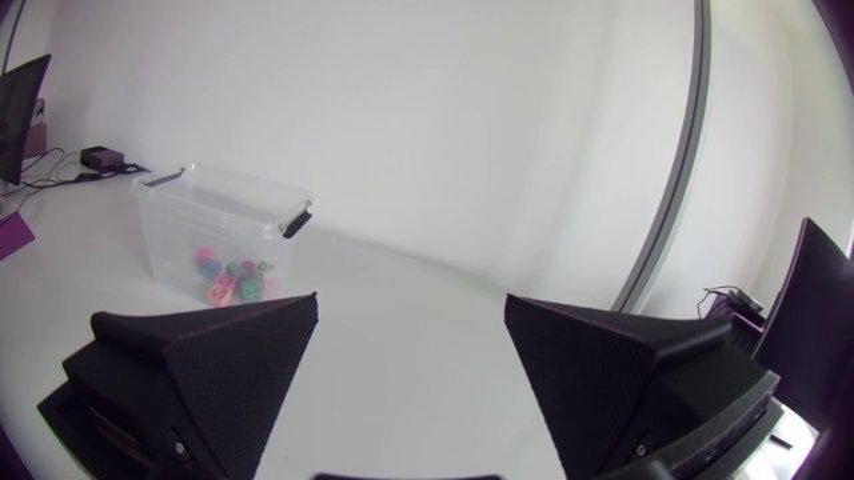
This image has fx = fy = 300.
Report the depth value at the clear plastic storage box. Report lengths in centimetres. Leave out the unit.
33.6
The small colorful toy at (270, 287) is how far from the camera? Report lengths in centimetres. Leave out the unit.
41.1
